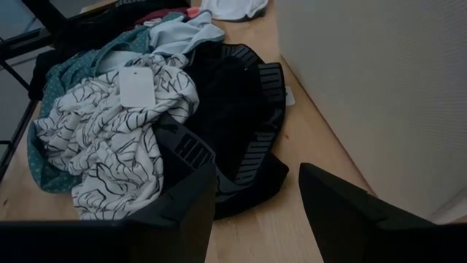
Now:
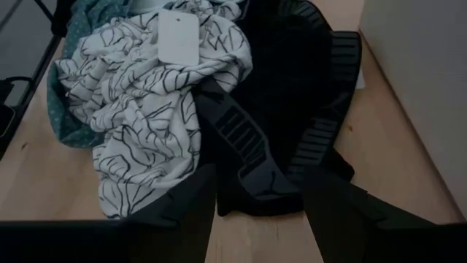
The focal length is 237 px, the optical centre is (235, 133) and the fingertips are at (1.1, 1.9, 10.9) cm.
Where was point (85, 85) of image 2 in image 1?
[61, 136]
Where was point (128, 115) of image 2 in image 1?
[100, 154]
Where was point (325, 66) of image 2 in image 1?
[257, 91]
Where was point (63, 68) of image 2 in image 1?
[41, 125]
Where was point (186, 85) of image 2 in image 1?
[146, 122]
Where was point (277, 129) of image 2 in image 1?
[225, 146]
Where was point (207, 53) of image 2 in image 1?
[162, 95]
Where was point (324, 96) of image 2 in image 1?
[261, 114]
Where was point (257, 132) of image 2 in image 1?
[208, 151]
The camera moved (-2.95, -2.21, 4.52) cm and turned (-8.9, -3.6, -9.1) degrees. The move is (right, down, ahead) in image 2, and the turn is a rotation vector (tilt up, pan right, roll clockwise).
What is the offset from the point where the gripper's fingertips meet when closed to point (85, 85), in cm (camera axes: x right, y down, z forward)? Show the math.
Same point in image 1: (61, 136)
Lens distortion: small, but the point shifts too little to triangulate reliably
Estimated depth ≈ 23.3 cm
Right of the camera ≈ -15.0 cm
Down from the camera ≈ -4.8 cm
From the fingertips = (right, down, depth) - fingertips = (-15.0, -4.8, 23.3) - (1.1, 1.9, 10.9) = (-16.1, -6.7, 12.4) cm
If I closed now, would that point be between the fingertips? no
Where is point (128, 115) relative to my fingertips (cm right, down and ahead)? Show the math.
Same point in image 1: (100, 154)
Lens distortion: small
With the camera's turn undone = (100, 154) rotated by (8.9, 3.6, 9.1) degrees = (120, 97)
Disparity in y = 97 - 115 = -18 px
Pixels from centre = 97 - 133 = -36 px
Depth = (focal length · move down - pixels from centre · move ahead) / disparity = (237 · (-2.21) - (-36) · 4.52) / (-18) = (-523.77 - (-162.72)) / (-18) = -361.05 / (-18) = 20.1 cm
Right of the camera = (x - centre x) · depth / focal length = (128 - 235) · 20.1 / 237 = -9.1 cm
Down from the camera = (y - centre y) · depth / focal length = (115 - 133) · 20.1 / 237 = -1.5 cm
From the fingertips = (right, down, depth) - fingertips = (-9.1, -1.5, 20.1) - (1.1, 1.9, 10.9) = (-10.2, -3.4, 9.2) cm
If I closed now, would that point be between the fingertips? no
